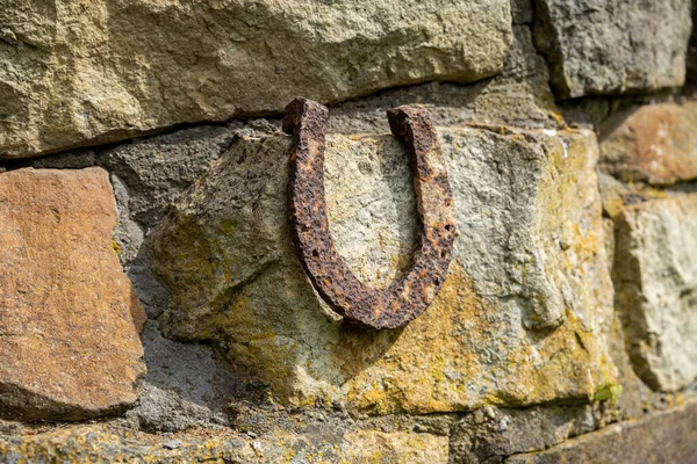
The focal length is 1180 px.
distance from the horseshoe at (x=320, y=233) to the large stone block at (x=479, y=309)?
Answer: ~12.6 cm
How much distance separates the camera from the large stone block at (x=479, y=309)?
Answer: ~73.5 cm
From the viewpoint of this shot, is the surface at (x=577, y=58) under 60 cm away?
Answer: no
